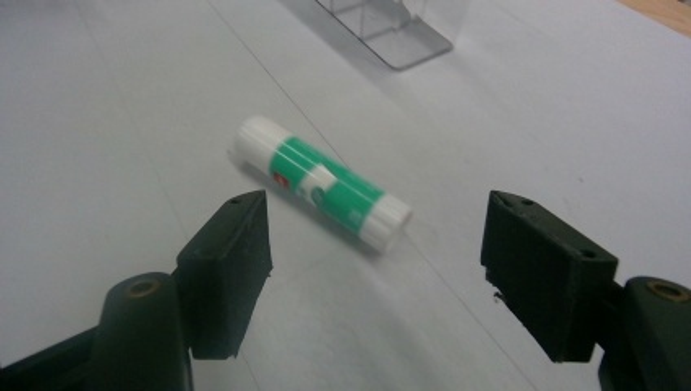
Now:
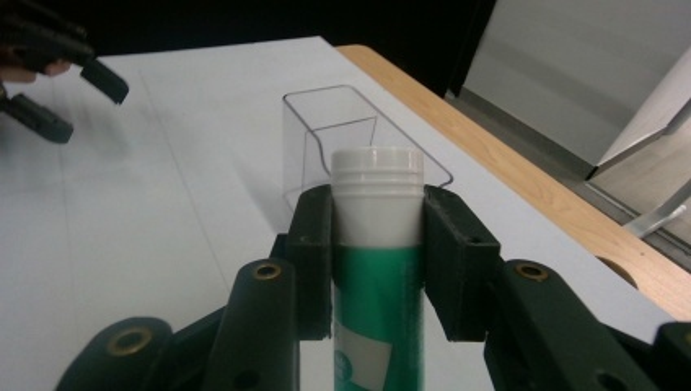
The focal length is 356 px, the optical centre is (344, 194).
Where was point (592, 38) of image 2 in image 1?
out of view
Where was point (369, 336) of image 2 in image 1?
moved
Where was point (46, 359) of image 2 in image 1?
[105, 128]
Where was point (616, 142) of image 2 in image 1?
out of view
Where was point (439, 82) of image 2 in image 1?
out of view
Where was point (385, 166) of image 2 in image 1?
out of view
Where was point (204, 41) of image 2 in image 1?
out of view
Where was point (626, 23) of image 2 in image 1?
out of view
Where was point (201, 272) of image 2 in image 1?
[236, 59]
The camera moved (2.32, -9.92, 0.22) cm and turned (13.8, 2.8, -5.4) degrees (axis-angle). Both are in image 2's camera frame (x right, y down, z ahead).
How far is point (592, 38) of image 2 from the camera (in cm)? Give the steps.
Same point in image 1: out of view, so can't triangulate
Depth ≈ 135.0 cm
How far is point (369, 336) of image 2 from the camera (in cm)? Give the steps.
Same point in image 1: it moved, so can't triangulate
Depth ≈ 8.8 cm
